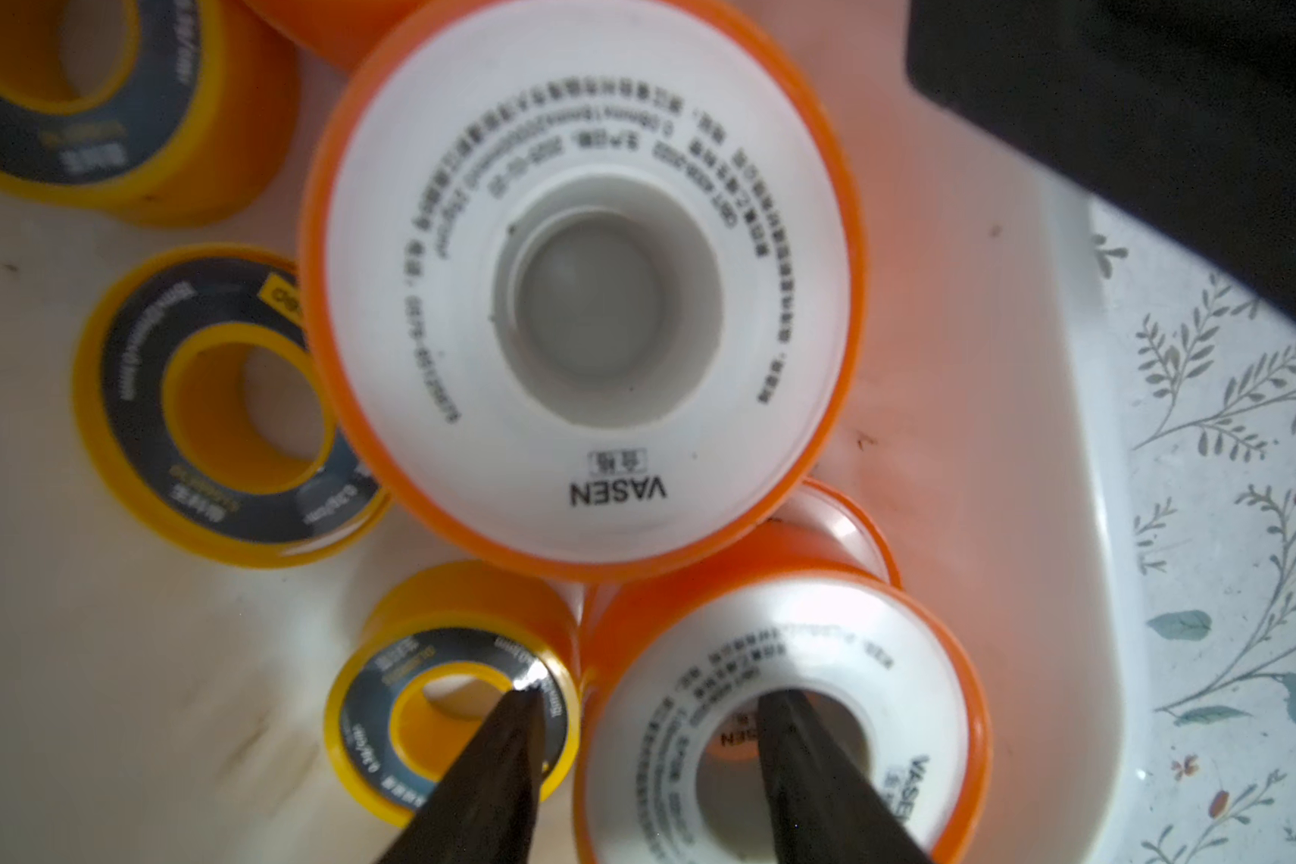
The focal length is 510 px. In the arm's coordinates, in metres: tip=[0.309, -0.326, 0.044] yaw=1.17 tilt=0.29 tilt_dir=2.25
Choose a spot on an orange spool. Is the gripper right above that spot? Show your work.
Orange spool: pixel (839, 669)
Going straight down, the gripper lands at: (666, 715)
Error right in the picture ≈ 0.026 m
Error up in the picture ≈ 0.018 m
Picture right, in the arm's axes = (cos(yaw), sin(yaw)) = (cos(1.17), sin(1.17)) = (0.390, 0.921)
Picture up, in the arm's axes = (-sin(yaw), cos(yaw)) = (-0.921, 0.390)
Move = error right · picture right + error up · picture up = 0.026 · (0.390, 0.921) + 0.018 · (-0.921, 0.390) = (-0.006, 0.031) m
New position = tip + move = (0.309, -0.326) + (-0.006, 0.031) = (0.303, -0.295) m
Length of the move = √((-0.006)² + 0.031²) = 0.032 m
Lined up (within 0.02 m)? 0.032 ≥ 0.02, so no
